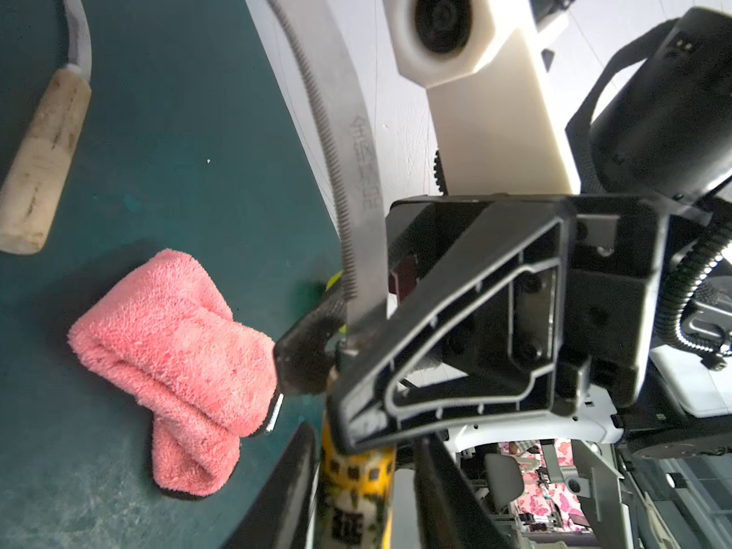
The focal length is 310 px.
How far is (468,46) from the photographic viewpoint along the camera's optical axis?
0.086m

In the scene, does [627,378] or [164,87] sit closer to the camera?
[627,378]

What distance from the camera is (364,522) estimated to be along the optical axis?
80 mm

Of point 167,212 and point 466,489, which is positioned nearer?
point 466,489

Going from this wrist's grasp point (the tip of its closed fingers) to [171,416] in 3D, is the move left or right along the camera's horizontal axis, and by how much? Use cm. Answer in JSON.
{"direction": "left", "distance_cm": 12.4}

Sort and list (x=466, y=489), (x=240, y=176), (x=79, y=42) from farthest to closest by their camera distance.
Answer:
(x=240, y=176)
(x=79, y=42)
(x=466, y=489)

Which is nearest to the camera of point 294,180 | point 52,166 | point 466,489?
point 466,489

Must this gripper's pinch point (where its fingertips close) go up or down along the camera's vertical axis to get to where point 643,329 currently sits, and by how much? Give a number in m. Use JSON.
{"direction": "up", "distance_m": 0.032}

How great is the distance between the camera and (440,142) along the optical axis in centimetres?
12.4

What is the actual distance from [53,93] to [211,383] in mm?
200

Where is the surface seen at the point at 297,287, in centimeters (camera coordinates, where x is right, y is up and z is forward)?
(-9.7, -1.7, 43.6)

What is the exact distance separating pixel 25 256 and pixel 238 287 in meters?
0.165

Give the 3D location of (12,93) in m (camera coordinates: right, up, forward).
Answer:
(-0.217, 0.104, 0.185)

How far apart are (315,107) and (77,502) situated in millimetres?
242

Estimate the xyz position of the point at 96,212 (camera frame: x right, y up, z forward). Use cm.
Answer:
(-19.0, 4.1, 21.5)

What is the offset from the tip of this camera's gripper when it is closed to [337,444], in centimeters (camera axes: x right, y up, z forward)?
(-0.7, 1.1, -2.4)

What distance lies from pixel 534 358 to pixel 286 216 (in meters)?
0.406

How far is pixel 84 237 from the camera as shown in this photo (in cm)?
20.5

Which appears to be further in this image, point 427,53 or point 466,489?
point 427,53

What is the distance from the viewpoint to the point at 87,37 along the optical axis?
23.0cm

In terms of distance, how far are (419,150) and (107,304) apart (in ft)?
1.700

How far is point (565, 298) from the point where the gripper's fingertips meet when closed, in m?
0.080

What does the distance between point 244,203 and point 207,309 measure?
174mm

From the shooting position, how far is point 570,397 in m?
0.109

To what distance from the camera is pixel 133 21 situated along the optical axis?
0.278 m

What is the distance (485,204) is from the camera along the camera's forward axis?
0.108 metres

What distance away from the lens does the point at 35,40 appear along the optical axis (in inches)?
7.98
